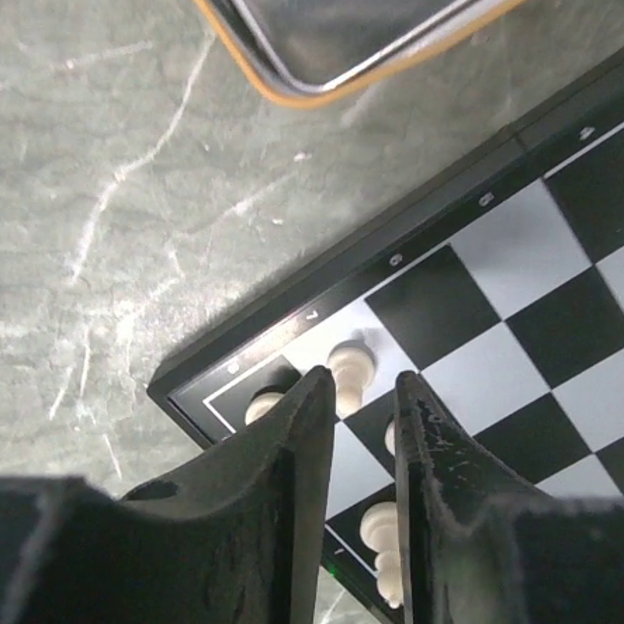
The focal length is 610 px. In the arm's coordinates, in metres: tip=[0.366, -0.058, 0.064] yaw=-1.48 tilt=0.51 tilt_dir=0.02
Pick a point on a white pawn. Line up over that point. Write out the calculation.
White pawn: at (353, 359)
Where the gripper would land: (364, 312)
Offset right in the image ≈ -0.003 m
Offset up in the image ≈ -0.016 m
Image right, in the arm's axes = (cos(yaw), sin(yaw)) = (cos(-1.48), sin(-1.48)) = (0.091, -0.996)
Image up, in the arm's axes = (-sin(yaw), cos(yaw)) = (0.996, 0.091)
Move = offset right × image right + offset up × image up = -0.003 × (0.091, -0.996) + (-0.016) × (0.996, 0.091) = (-0.016, 0.002) m
New position = tip + move = (0.366, -0.058) + (-0.016, 0.002) = (0.350, -0.056) m
Distance to move = √((-0.016)² + 0.002²) = 0.016 m
Lined up before the move (within 0.02 m)? 0.016 < 0.02, so yes
